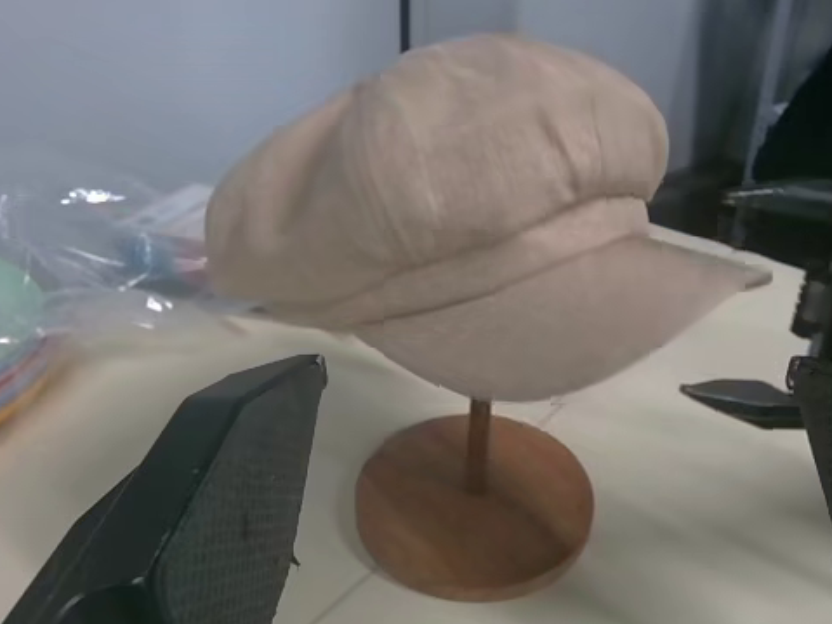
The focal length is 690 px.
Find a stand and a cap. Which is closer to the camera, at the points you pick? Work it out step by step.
Stand: pixel (471, 506), depth: about 37.8 cm
Cap: pixel (461, 200), depth: about 21.7 cm
Depths: 21.7 < 37.8
Closer to the camera: cap
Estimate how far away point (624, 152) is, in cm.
24.0
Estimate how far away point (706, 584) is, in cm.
34.9
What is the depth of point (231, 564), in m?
0.07
